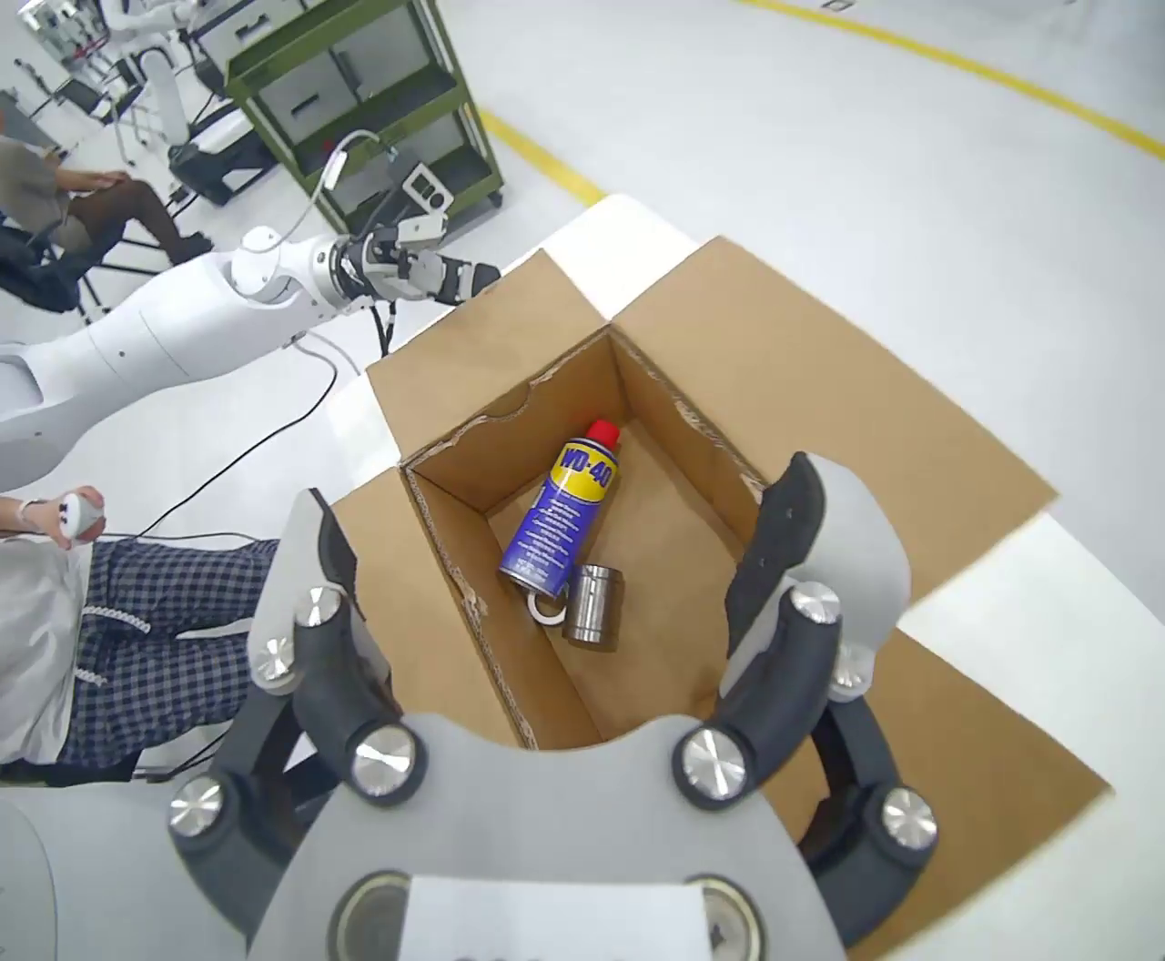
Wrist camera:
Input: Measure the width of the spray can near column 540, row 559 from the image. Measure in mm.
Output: 62mm
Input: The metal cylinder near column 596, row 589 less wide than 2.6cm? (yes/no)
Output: No
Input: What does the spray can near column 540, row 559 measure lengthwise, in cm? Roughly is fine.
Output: 19cm
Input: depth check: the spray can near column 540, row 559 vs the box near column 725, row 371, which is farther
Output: The spray can
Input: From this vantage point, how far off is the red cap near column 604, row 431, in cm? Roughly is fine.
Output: 47cm
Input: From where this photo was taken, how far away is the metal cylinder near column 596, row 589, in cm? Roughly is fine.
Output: 41cm
